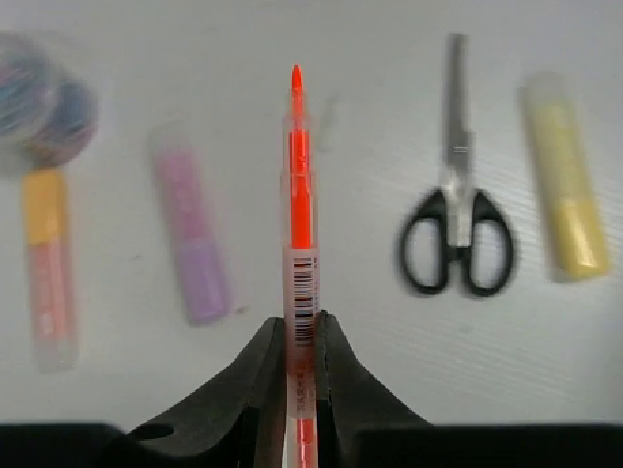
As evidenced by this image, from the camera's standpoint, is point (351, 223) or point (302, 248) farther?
point (351, 223)

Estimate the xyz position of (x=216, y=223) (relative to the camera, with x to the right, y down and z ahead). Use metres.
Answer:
(-0.056, -0.006, 0.319)

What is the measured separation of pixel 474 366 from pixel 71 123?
26.7 cm

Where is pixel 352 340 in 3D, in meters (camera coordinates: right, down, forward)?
(0.024, 0.061, 0.305)

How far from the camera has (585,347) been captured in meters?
0.297

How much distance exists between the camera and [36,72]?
0.289 meters

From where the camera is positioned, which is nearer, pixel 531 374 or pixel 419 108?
pixel 531 374

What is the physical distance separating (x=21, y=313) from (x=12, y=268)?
0.028 meters

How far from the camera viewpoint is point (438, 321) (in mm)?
304

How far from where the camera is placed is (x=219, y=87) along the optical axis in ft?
1.084

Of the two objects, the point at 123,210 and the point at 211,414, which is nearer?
the point at 211,414

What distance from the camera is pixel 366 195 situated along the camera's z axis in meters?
0.316

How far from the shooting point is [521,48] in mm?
323

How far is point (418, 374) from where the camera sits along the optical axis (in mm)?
301

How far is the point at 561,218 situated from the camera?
29.6cm

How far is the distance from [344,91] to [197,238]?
123 millimetres

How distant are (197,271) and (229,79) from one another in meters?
0.119

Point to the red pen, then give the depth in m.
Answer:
[297, 185], 0.144 m
